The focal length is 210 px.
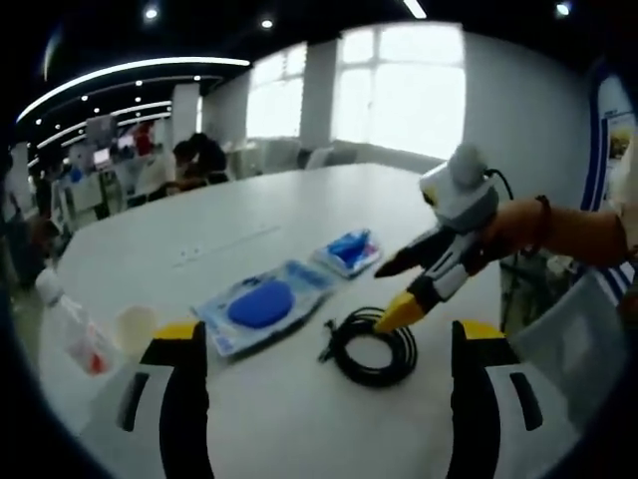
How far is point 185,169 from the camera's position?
2.03 meters

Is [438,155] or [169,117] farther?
[169,117]

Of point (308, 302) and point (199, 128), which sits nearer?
point (308, 302)

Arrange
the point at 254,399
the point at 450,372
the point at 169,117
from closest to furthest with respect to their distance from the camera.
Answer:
the point at 254,399, the point at 450,372, the point at 169,117

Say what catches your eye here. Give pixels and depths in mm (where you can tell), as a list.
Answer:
- cable (371,346)
- white round table (299,210): 683 mm

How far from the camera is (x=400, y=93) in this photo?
6.432 ft

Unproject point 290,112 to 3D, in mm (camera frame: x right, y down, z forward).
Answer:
(-613, -2034, 3071)

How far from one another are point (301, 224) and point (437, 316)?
0.42m

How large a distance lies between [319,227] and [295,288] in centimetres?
26.5

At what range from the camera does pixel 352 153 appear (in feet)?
8.49

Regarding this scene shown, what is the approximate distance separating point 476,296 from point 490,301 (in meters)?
0.04

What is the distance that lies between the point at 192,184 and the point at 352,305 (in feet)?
7.68

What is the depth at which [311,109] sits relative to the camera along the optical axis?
271.5cm

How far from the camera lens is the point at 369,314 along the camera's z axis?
0.28 meters

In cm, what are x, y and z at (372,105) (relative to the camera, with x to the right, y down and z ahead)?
(55.7, -160.3, 223.5)

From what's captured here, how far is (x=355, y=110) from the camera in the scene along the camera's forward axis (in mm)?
2403

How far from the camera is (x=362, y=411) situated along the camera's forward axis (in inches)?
6.55

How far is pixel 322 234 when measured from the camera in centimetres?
53.9
